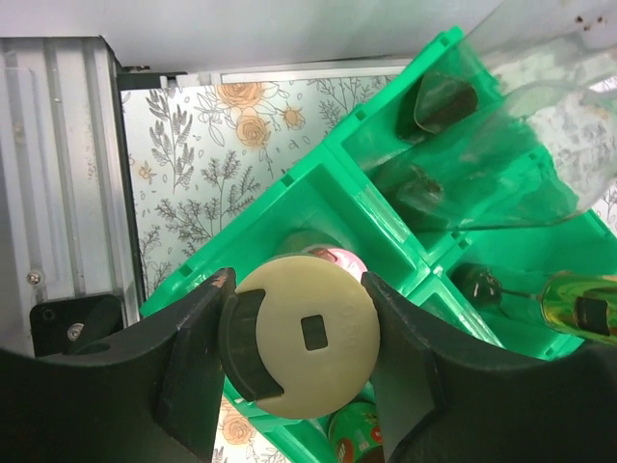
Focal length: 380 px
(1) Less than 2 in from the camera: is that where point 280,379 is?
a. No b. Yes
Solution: a. No
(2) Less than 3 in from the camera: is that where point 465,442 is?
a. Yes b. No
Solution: a. Yes
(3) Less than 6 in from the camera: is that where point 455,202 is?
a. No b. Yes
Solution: a. No
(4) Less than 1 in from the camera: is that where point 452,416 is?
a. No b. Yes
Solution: a. No
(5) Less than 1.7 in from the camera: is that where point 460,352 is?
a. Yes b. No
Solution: b. No
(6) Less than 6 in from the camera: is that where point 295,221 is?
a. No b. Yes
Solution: a. No
